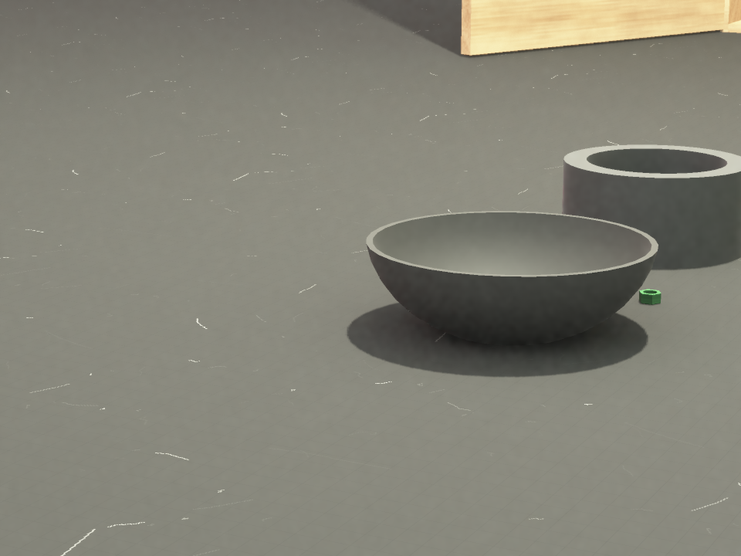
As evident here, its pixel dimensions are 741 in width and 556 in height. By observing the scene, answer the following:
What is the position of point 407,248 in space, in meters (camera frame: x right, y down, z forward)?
(0.018, -0.014, 0.849)

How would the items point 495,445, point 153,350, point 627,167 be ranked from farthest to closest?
1. point 627,167
2. point 153,350
3. point 495,445

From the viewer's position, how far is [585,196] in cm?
94.6

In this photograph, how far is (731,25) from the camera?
6.629 feet

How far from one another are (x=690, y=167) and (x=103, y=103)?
641mm

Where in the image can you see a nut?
(650, 296)

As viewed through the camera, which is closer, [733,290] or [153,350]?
[153,350]

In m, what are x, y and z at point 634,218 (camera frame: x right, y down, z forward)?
(0.138, -0.031, 0.930)

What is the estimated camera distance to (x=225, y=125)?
1.38 m

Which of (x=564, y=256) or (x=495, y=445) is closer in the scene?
(x=495, y=445)

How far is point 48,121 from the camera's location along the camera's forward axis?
1.40 meters

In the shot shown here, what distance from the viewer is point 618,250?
0.84 meters

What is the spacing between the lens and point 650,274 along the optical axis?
0.92 metres

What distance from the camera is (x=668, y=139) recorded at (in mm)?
1321

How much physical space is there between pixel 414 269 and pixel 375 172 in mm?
432

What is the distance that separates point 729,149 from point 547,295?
56.8 centimetres

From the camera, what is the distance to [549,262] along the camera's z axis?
86.3cm

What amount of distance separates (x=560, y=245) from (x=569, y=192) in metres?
0.10
